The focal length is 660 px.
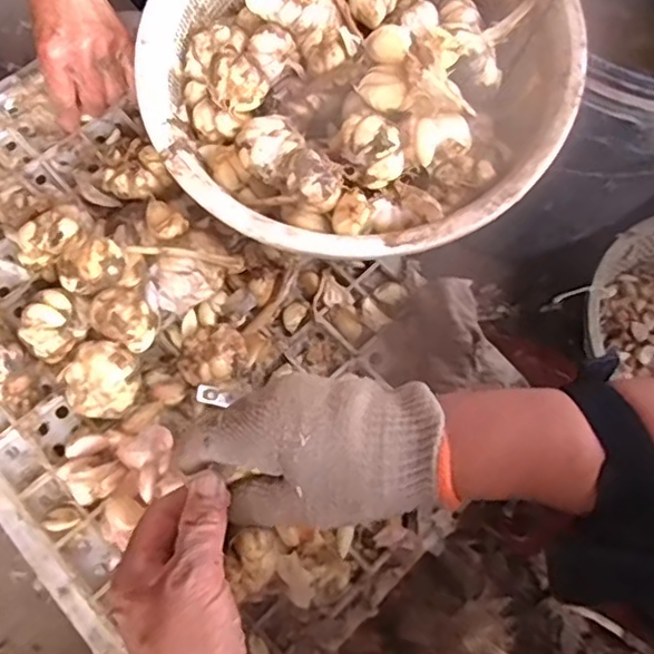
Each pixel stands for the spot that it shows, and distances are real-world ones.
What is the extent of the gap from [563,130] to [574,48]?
6.6cm

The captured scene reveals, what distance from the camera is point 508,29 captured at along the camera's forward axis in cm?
47.8

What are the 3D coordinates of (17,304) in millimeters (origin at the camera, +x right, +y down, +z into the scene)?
(-242, -18, 510)

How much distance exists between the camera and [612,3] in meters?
0.752

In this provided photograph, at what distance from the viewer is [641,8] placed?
2.478ft

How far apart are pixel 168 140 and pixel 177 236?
0.070 m

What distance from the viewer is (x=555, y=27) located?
1.498 feet

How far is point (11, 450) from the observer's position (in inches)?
18.94

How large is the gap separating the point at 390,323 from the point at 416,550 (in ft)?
0.538

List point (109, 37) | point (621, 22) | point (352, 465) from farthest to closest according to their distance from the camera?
point (621, 22)
point (109, 37)
point (352, 465)

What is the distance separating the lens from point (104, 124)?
21.85 inches

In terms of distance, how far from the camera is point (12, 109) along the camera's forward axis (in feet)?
1.801

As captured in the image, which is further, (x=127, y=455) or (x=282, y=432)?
(x=127, y=455)

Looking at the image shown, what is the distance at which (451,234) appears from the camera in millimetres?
421

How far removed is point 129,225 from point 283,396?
0.229 metres

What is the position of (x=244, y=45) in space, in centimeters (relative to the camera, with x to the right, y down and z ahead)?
(-6.3, -21.4, 48.5)

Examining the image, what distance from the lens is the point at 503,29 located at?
1.570ft

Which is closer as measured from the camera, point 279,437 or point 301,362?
point 279,437

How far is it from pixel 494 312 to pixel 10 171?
585mm

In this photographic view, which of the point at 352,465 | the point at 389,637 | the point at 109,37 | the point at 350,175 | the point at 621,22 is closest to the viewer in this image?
the point at 352,465

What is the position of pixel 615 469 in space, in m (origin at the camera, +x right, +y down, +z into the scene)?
(0.131, 0.064, 0.313)

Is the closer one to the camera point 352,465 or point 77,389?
point 352,465

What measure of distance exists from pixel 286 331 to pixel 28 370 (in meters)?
0.191
